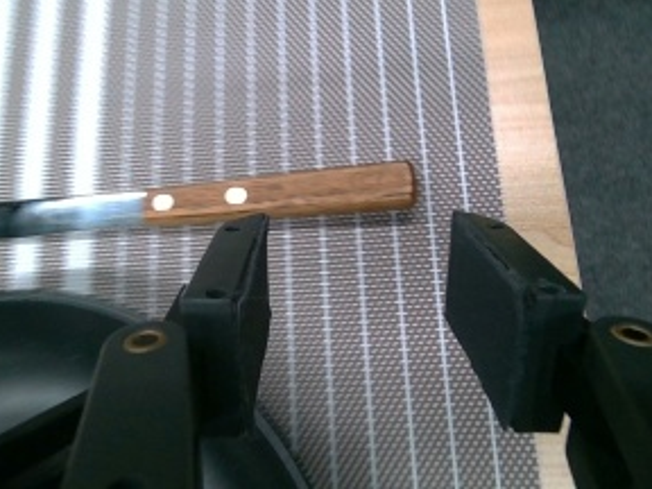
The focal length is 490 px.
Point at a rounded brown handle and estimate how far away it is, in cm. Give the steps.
Location: (370, 189)
Endpoints: (147, 206), (413, 184)
Size in pixels = √((413 − 147)² + (206 − 184)²) = 267 px
Physical size ≈ 9.5 cm
Distance from the camera = focal length × physical size ÷ size in pixels = 490 × 9.5 ÷ 267 = 17.4 cm
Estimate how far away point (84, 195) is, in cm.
19.0
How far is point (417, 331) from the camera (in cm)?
16.5
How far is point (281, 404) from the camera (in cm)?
16.5
